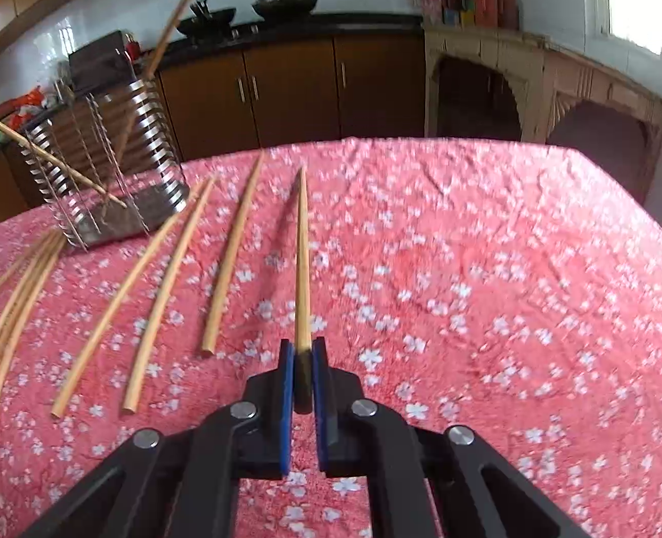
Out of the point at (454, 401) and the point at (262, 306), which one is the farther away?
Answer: The point at (262, 306) is further.
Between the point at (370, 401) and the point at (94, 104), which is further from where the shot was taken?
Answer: Farther: the point at (94, 104)
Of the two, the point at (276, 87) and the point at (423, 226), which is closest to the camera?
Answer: The point at (423, 226) is closer to the camera.
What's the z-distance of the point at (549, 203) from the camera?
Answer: It's about 27 centimeters away.
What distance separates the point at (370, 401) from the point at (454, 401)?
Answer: Approximately 8 centimeters.
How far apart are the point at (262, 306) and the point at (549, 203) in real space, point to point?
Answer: 30 centimeters or so.
